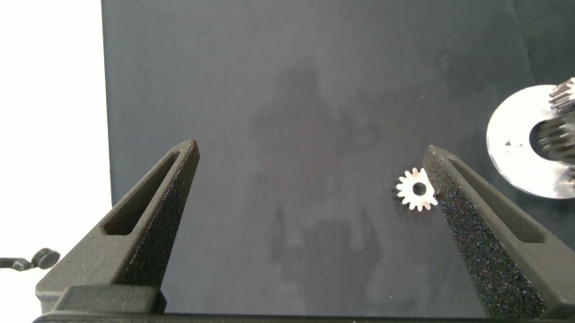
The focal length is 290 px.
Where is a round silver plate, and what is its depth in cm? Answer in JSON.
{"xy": [535, 174], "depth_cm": 34.6}
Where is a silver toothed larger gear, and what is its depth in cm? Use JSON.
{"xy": [416, 188], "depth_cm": 36.5}
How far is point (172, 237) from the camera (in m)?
0.097
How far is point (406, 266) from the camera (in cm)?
35.4
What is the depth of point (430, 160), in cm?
12.1
